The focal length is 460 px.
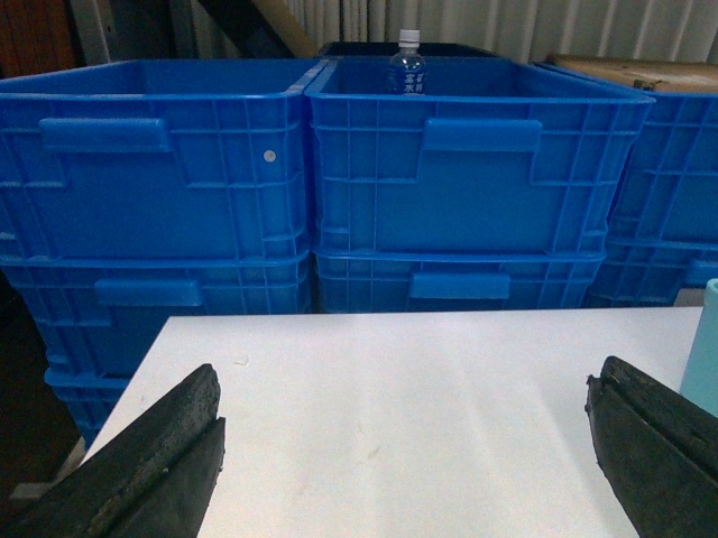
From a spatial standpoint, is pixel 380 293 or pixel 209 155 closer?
pixel 209 155

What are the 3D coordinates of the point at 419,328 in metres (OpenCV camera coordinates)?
(0.051, 0.049, 0.456)

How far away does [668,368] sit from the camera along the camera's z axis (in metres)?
0.41

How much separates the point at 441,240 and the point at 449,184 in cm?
6.2

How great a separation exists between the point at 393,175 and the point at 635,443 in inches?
14.70

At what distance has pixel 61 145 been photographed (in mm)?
381

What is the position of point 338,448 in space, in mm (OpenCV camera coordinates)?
(-22, 123, 329)

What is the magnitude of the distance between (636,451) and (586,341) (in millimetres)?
389

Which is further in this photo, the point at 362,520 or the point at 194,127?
the point at 194,127

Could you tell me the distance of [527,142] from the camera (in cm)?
40.5

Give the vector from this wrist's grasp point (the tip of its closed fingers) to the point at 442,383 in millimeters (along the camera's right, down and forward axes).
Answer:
(56, 67, 292)

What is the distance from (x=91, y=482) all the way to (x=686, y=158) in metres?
0.57

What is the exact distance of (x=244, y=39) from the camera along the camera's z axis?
45.09 inches

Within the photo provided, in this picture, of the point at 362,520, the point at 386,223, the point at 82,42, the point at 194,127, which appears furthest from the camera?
the point at 82,42

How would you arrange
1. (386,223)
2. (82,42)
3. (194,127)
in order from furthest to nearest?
1. (82,42)
2. (386,223)
3. (194,127)

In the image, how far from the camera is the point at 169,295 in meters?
0.46

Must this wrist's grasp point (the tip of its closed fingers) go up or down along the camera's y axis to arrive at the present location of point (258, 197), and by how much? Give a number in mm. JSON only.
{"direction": "up", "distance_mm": 100}

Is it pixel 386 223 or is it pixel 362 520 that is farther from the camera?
pixel 386 223

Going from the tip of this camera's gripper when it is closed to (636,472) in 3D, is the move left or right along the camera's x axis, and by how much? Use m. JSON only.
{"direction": "right", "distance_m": 0.044}

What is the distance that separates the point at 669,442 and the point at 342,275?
1.374 feet

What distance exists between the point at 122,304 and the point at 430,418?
33.2 cm

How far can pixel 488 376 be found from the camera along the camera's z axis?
40.1cm

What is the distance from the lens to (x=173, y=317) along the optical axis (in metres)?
0.47

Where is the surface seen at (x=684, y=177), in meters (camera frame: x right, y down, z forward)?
(0.338, -0.110, 0.477)

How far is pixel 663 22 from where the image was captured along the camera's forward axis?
55.72 inches

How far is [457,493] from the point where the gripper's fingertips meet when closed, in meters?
0.24

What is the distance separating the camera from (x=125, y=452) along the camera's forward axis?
7.2 centimetres
